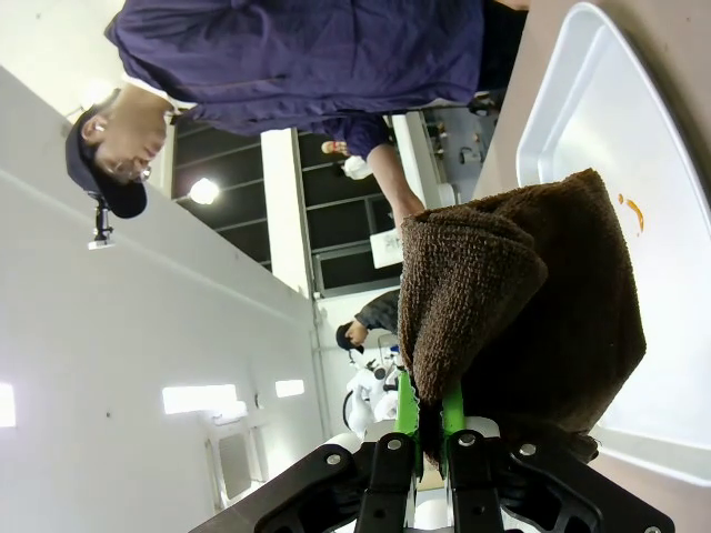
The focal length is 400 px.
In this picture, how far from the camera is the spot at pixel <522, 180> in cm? 47 centimetres
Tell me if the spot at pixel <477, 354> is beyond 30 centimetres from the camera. no
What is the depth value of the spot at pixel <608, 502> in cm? 7 centimetres
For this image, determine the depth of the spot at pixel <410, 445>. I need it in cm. 10 centimetres
